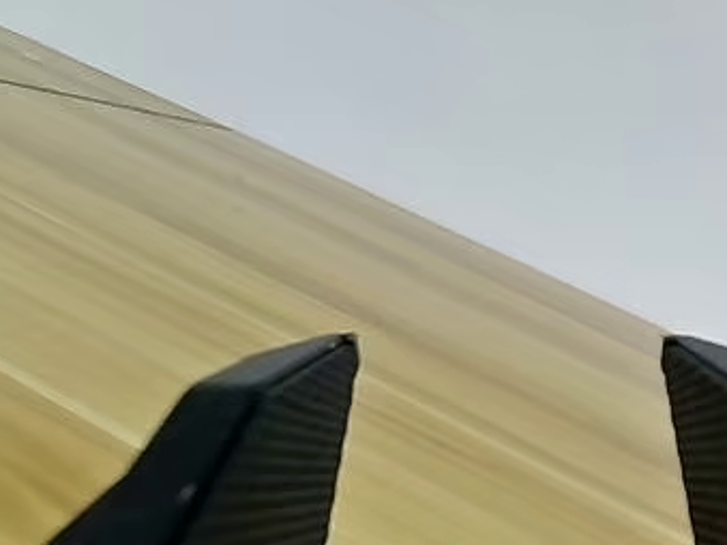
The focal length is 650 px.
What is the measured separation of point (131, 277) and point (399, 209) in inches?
11.57

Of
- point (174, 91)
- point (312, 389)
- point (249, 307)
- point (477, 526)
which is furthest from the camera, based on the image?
point (174, 91)

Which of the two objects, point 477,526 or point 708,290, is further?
point 708,290

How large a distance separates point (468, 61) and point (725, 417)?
48.3 centimetres

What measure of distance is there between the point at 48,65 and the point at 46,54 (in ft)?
0.123

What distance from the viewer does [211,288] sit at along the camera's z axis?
340 millimetres

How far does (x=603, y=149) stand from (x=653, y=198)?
2.19 inches

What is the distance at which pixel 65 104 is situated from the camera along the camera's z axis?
1.792ft

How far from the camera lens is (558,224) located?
520mm

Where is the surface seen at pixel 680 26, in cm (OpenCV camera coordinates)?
(23.0, -18.1, 43.9)

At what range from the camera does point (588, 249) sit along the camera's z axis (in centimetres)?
51.5

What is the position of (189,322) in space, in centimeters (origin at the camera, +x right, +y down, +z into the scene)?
(-7.3, 2.2, 30.5)

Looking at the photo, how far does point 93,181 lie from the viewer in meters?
0.419

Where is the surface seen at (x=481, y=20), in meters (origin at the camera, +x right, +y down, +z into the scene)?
(0.092, -0.197, 0.499)

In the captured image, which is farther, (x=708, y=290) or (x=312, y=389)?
(x=708, y=290)

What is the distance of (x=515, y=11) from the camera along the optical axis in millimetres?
487

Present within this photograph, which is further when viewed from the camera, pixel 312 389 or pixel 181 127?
pixel 181 127

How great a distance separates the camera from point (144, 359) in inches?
10.48

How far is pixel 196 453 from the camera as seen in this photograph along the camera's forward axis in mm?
67

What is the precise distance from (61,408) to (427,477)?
126 mm

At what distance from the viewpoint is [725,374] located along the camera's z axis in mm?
70

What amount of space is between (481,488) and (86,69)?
552 millimetres

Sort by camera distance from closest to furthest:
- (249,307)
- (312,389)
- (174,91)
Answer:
(312,389) → (249,307) → (174,91)
